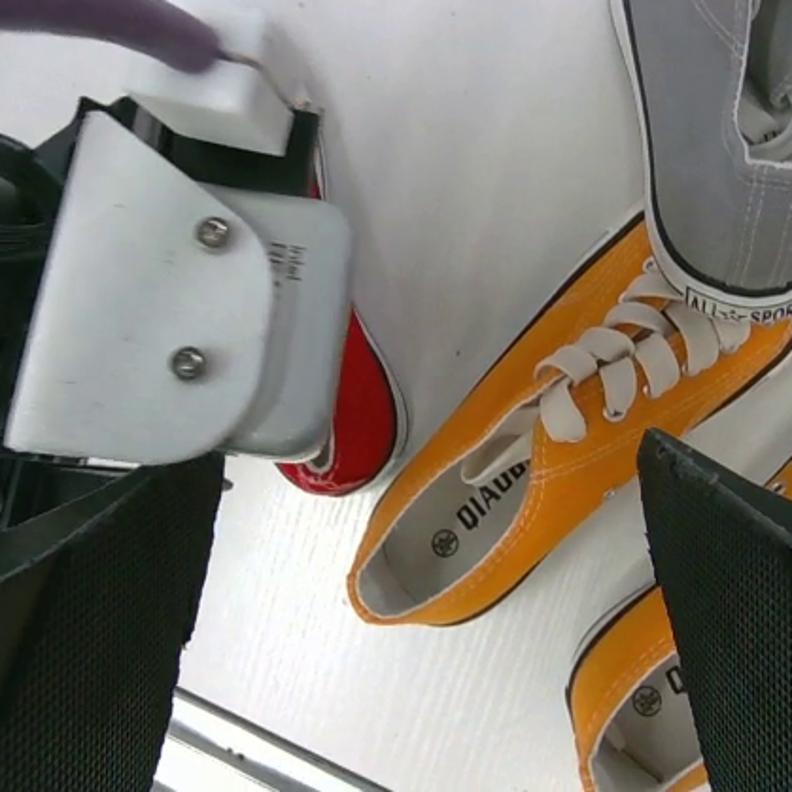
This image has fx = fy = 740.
<question>Relative to the grey shoe at pixel (730, 8), is the red shoe at pixel (369, 431) on the left or the right in the image?</question>
<answer>left</answer>
<question>The red shoe at pixel (369, 431) is the goal: which vertical direction on screen gets the grey shoe at pixel (730, 8) there?</question>
<answer>down</answer>
<question>Does pushing the gripper 2 inches ahead make its fingertips overshoot the red shoe at pixel (369, 431)? Answer yes or no.</question>
<answer>no</answer>
